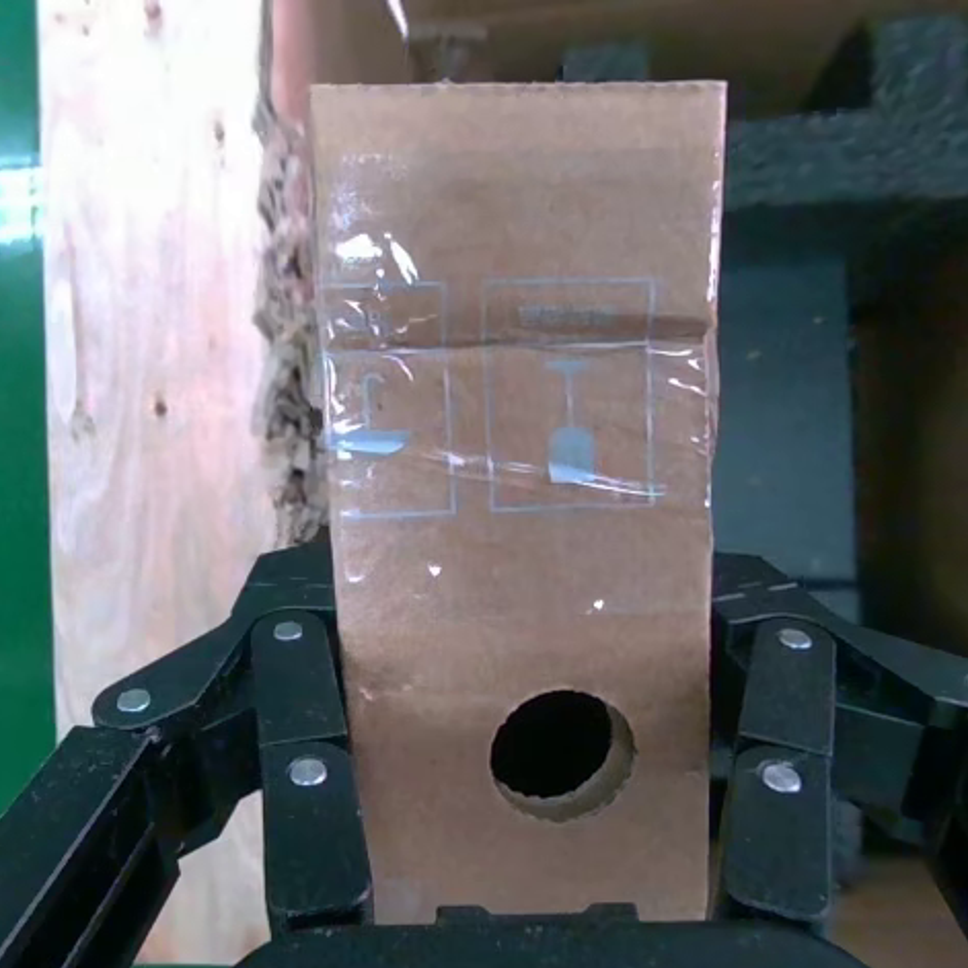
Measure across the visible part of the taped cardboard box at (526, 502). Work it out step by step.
Real size ≈ 5.1 cm
Endpoints: (334, 504), (708, 502)
Size in the image = √((708 - 334)² + (504 - 502)²) = 374 px
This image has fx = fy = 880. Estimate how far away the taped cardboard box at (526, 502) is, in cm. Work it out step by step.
Distance = focal length × real size / size in the image = 880 × 5.1 / 374 = 12.0 cm
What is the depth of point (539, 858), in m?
0.13
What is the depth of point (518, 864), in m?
0.13
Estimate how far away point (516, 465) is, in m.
0.12
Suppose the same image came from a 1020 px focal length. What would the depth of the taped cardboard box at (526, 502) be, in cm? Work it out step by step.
Distance = focal length × real size / size in the image = 1020 × 5.1 / 374 = 13.9 cm
